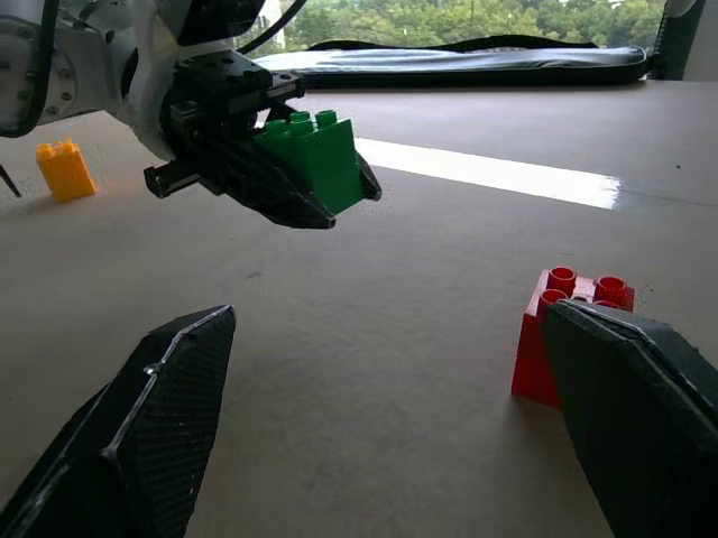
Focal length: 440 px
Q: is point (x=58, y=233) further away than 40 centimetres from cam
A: no
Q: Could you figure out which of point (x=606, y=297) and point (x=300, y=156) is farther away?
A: point (x=300, y=156)
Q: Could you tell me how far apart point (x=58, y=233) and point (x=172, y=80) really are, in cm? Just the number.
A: 18.0
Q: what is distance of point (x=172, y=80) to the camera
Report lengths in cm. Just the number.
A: 20.8
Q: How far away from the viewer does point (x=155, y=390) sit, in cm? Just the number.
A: 6.5
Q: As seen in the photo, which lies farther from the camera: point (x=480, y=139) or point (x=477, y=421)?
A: point (x=480, y=139)
